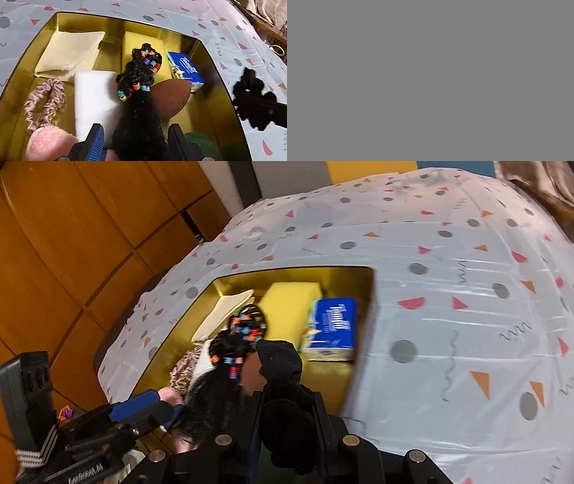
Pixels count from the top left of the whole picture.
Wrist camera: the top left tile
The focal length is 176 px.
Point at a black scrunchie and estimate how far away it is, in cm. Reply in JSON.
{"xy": [253, 90], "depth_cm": 15.4}
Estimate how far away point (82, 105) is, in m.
0.183
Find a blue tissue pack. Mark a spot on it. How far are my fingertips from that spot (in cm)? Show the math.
Where the fingertips would meet: at (135, 126), depth: about 13.1 cm
Blue tissue pack: at (185, 70), depth: about 27.0 cm
Ahead = object depth - fingertip depth = 27.0 - 13.1 = 13.9 cm
Right of the fingertips: about 7.9 cm
Down from the fingertips: about -5.1 cm
Distance = sqrt(ahead^2 + right^2 + down^2) = sqrt(13.9^2 + 7.9^2 + (-5.1)^2) = 16.8 cm
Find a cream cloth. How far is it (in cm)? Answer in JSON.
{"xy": [71, 53], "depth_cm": 24.1}
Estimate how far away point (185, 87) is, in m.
0.208
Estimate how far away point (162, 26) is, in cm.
42.7
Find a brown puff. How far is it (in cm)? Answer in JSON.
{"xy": [171, 98], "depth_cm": 20.3}
